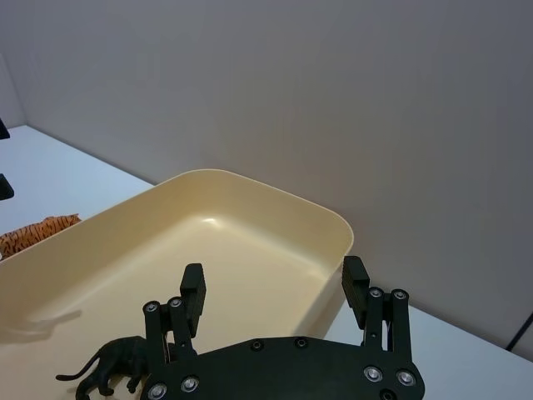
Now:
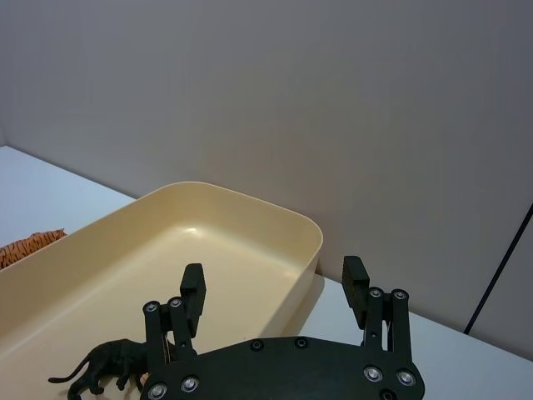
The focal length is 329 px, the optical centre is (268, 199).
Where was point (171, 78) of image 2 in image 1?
[194, 57]
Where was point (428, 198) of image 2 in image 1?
[477, 199]
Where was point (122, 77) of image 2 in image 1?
[141, 55]
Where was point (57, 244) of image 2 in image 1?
[68, 231]
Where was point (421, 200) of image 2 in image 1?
[469, 200]
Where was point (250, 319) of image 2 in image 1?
[270, 320]
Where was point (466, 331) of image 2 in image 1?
[509, 347]
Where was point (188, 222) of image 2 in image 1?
[207, 212]
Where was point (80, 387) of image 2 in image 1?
[89, 386]
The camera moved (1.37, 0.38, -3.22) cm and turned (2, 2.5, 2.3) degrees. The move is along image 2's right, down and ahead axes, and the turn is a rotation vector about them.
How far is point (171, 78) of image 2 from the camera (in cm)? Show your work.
Same point in image 1: (194, 57)
Lens distortion: small
Without the rotation = (194, 57) rotated by (-2, -2.5, -2.3) degrees = (175, 72)
Disparity in y = 72 − 78 = -6 px, too small to triangulate
Depth by eye ≈ 44.0 cm
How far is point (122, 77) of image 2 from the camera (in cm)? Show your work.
Same point in image 1: (141, 55)
Lens distortion: small
Without the rotation = (141, 55) rotated by (-2, -2.5, -2.3) degrees = (121, 71)
Disparity in y = 71 − 77 = -6 px, too small to triangulate
Depth by eye ≈ 48.3 cm
